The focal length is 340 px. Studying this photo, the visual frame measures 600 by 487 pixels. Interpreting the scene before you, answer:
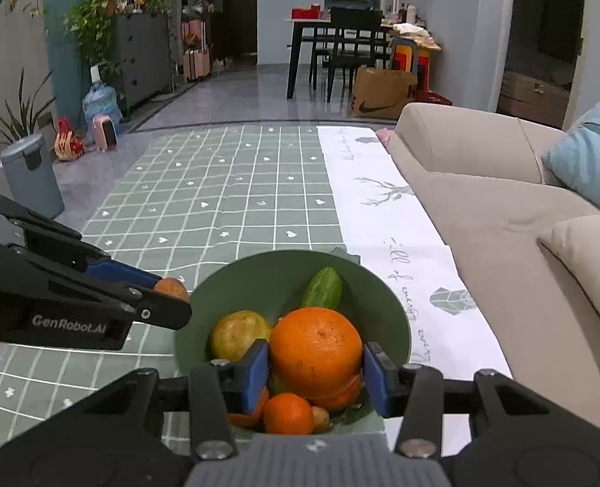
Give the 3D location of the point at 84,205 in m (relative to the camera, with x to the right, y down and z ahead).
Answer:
(-1.051, -0.204, 1.458)

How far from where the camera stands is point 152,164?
738 mm

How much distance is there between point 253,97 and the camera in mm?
3007

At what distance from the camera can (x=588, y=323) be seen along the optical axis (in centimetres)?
33.7

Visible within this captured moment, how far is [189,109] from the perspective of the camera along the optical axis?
2.748m

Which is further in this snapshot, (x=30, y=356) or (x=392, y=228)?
(x=392, y=228)

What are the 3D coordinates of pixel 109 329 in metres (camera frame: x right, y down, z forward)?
(-0.077, 0.033, 0.122)

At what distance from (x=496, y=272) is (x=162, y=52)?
375.4 cm

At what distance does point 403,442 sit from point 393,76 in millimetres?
2537

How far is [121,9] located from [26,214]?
10.393ft

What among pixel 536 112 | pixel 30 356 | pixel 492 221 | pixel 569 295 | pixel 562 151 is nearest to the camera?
pixel 30 356

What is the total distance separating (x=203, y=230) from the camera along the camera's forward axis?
51.8 cm

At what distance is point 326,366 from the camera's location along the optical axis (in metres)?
0.126

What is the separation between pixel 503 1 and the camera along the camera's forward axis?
1.524m

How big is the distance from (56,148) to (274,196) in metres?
2.191

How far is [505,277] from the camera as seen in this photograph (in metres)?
0.426

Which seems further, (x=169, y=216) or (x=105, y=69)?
(x=105, y=69)

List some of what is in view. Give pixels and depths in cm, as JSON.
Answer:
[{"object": "big orange", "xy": [316, 351], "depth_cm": 12.8}, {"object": "yellowish fruit", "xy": [239, 333], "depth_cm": 29.1}]
